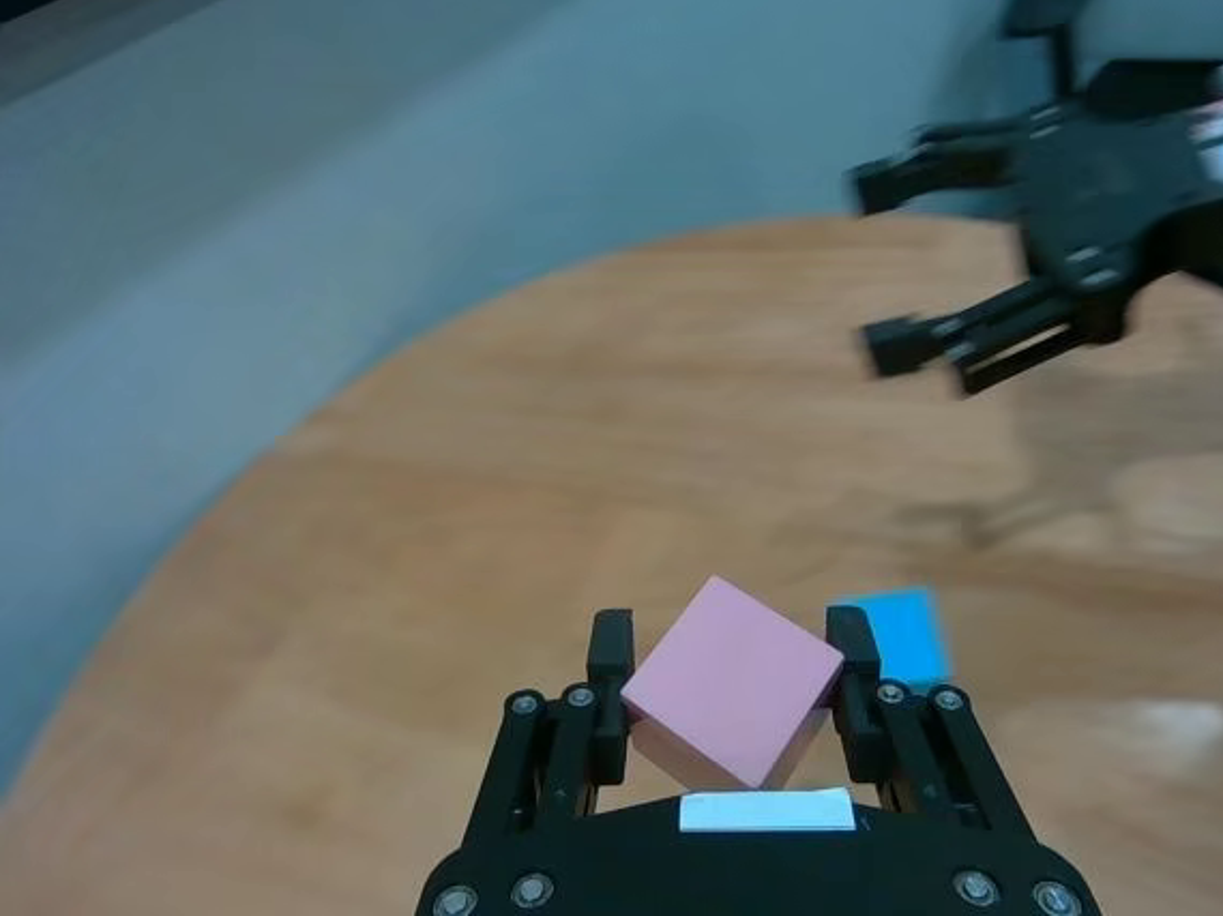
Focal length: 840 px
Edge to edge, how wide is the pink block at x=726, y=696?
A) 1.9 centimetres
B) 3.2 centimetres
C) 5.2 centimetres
B) 3.2 centimetres
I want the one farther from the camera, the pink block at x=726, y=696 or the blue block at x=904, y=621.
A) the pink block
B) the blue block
B) the blue block
